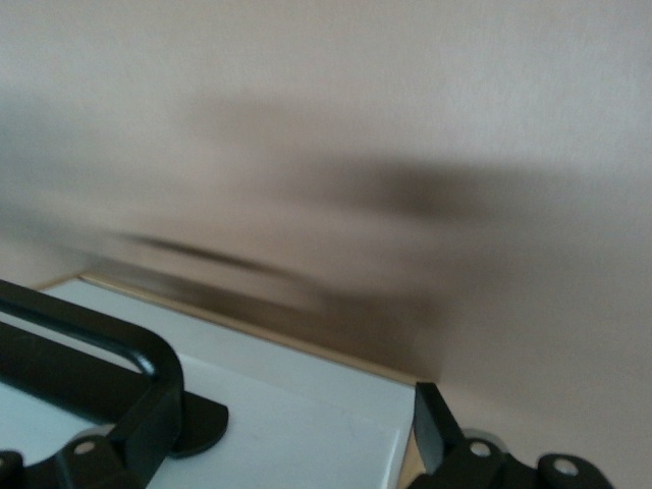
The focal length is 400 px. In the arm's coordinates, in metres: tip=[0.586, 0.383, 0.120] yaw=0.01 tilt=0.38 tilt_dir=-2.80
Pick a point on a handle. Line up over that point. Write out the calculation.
Handle: pixel (92, 341)
Spot straight below the gripper: (374, 291)
Error right in the image ≈ -0.092 m
Error up in the image ≈ 0.017 m (measured in the arm's xy plane; from this camera angle, the point appears below the landing spot)
Image right, in the arm's axes = (cos(yaw), sin(yaw)) = (cos(0.01), sin(0.01)) = (1.000, 0.010)
Image up, in the arm's axes = (-sin(yaw), cos(yaw)) = (-0.010, 1.000)
Move = error right * image right + error up * image up = -0.092 * (1.000, 0.010) + 0.017 * (-0.010, 1.000) = (-0.092, 0.016) m
Goal = tip + move = (0.586, 0.383) + (-0.092, 0.016) = (0.494, 0.399) m
Distance to move = sqrt((-0.092)^2 + 0.016^2) = 0.093 m
Lined up to begin with (within 0.02 m)? 0.093 >= 0.02, so no
